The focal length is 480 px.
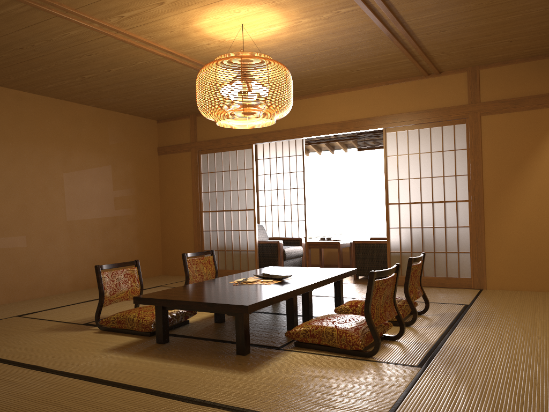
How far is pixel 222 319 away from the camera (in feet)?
13.5

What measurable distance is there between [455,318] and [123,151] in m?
5.19

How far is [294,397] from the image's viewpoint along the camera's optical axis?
239 cm

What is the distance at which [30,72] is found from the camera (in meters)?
5.00

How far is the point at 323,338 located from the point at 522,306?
91.3 inches

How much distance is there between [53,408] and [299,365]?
1354mm

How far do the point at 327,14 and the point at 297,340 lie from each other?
2.53 metres

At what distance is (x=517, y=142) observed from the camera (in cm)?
514

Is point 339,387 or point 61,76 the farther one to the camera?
point 61,76

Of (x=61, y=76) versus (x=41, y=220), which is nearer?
(x=61, y=76)

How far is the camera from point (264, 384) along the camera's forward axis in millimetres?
2573

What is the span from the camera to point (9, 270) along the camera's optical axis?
217 inches

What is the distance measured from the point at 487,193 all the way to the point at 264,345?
3.33 meters

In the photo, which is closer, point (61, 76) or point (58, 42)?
point (58, 42)

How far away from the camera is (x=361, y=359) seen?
9.73 feet

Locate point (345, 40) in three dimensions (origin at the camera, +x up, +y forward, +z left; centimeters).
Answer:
(161, 438, -65)

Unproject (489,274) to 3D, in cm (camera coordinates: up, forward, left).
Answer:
(-66, 530, -239)

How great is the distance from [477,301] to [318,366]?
2500 mm

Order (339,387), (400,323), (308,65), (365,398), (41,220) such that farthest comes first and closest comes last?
(41,220), (308,65), (400,323), (339,387), (365,398)

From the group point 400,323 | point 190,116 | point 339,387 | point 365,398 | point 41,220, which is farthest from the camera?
point 190,116

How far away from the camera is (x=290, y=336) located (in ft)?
10.7

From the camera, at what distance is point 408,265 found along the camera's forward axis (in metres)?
3.73

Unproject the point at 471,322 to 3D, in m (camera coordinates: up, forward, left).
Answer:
(-0.86, 3.81, -1.58)
